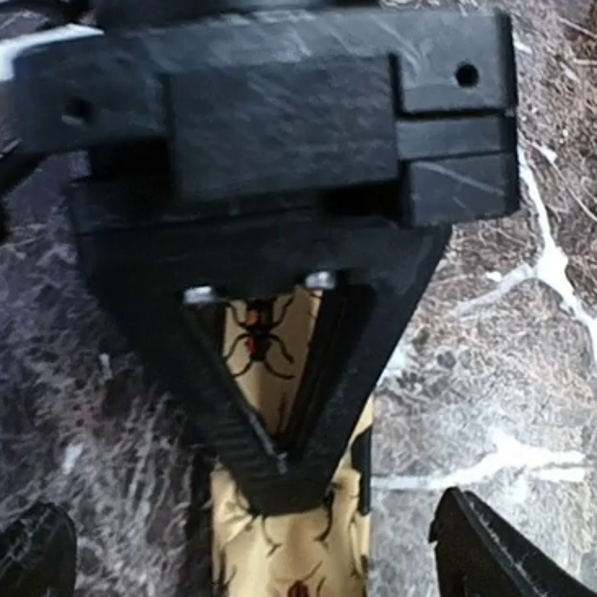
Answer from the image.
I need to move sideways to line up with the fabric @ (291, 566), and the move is 9 millimetres right.
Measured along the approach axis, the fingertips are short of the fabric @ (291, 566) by 11 millimetres.
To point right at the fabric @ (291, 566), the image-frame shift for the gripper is down.
